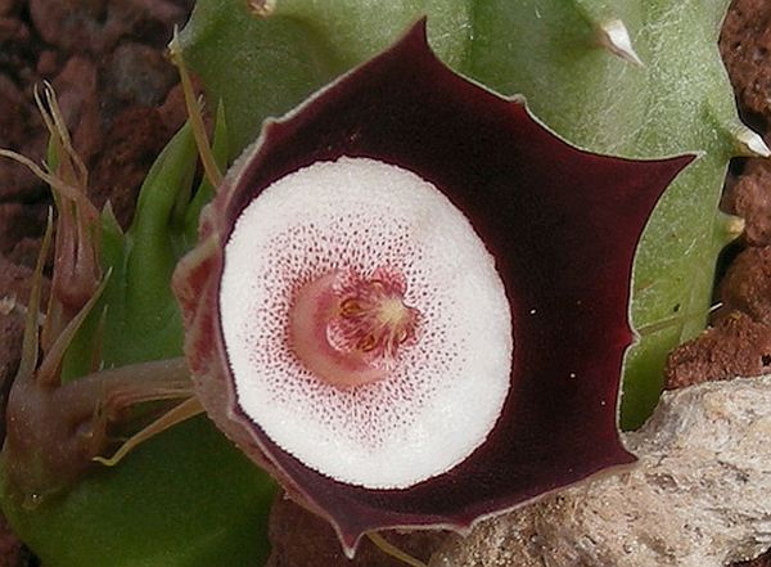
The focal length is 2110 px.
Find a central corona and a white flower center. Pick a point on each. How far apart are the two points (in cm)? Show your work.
Central corona: pixel (352, 325), depth ~ 9.9 cm
White flower center: pixel (364, 323), depth ~ 9.9 cm
Gap in the image plane ~ 0.1 cm
Depth gap = 9.9 - 9.9 = 0.0 cm
Straight-line distance = sqrt(gap in the image plane**2 + depth gap**2) = sqrt(0.1**2 + 0.0**2) = 0.1 cm
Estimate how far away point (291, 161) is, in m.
0.095
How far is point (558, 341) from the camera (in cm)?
10.0
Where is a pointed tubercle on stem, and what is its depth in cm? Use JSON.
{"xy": [618, 41], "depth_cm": 9.5}
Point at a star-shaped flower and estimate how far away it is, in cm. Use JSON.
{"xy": [418, 298], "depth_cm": 10.2}
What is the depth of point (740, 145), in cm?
10.6
